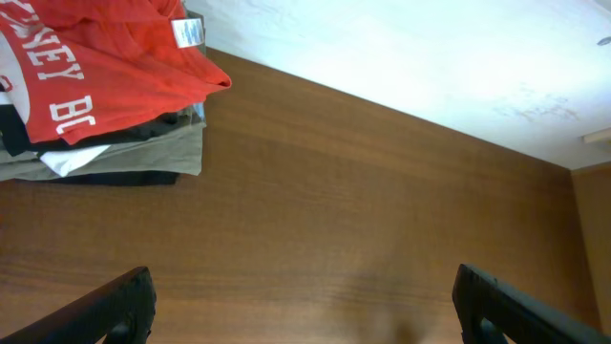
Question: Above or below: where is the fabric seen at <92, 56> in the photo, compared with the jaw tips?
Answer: Above.

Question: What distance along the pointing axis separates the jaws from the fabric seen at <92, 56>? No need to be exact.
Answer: 32 cm.

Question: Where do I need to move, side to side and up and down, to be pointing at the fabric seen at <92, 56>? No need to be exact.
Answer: Left 26 cm, up 4 cm.

